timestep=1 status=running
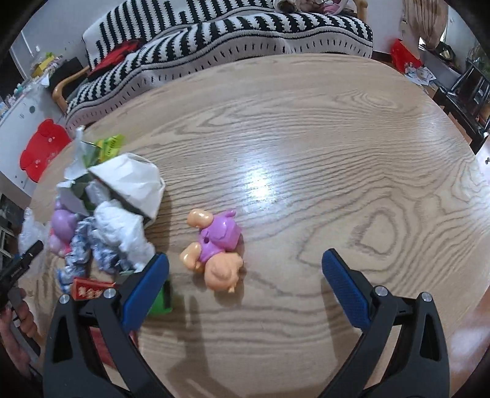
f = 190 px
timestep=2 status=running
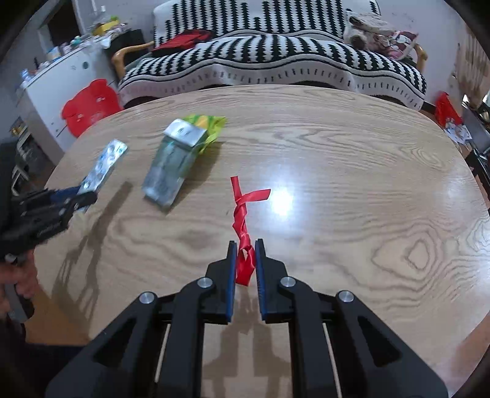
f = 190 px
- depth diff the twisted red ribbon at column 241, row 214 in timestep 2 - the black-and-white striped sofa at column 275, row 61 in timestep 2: -461 mm
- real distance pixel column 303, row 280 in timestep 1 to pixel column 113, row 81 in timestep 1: 959 mm
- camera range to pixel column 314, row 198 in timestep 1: 153 mm
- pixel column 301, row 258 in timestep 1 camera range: 133 mm
